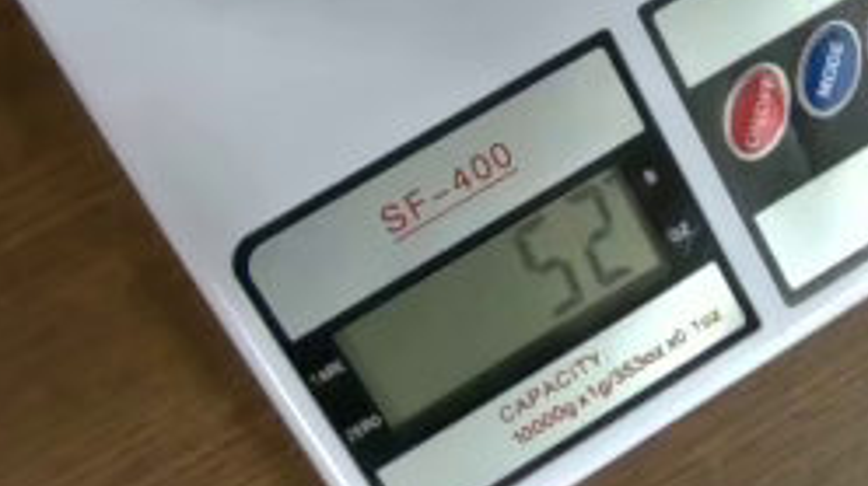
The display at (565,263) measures 1.8 centimeters across.
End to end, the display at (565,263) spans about 5.1 centimeters.
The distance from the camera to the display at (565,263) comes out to 18.1 centimeters.
